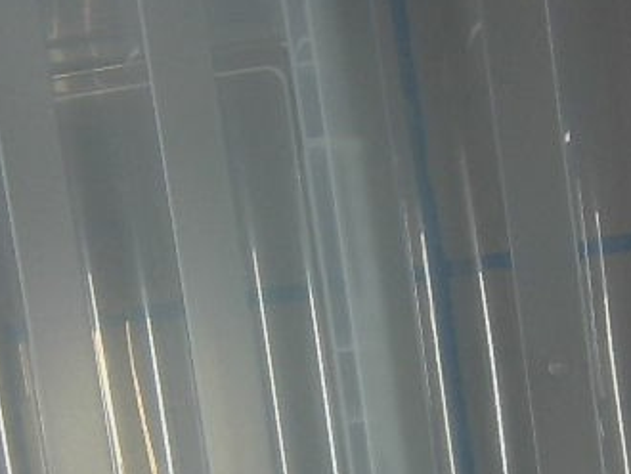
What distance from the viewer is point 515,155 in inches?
19.32

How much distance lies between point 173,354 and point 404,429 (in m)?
0.140

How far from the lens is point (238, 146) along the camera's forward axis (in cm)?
51.5

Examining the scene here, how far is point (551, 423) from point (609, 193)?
0.135 m

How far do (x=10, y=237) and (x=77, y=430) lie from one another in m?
0.118

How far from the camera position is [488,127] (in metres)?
0.492

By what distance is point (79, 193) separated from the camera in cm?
53.1

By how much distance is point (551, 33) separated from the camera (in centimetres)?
48.5

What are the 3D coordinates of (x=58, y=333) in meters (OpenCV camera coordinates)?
(-0.147, 0.056, 0.536)

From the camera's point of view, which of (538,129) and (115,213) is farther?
(115,213)

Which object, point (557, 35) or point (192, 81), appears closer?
point (557, 35)

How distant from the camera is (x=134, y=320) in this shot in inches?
20.80

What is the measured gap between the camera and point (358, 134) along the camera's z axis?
0.504 m

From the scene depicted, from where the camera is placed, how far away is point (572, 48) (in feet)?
1.586

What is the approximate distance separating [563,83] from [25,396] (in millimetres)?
358

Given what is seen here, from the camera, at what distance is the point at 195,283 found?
522 millimetres

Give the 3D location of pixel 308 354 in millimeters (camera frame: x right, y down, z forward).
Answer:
(-4, 68, 513)

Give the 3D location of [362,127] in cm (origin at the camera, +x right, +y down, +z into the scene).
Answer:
(2.6, -6.2, 50.3)

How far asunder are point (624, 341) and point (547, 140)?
0.399 feet

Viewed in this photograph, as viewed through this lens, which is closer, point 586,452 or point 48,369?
point 586,452

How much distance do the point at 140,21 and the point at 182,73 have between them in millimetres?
37
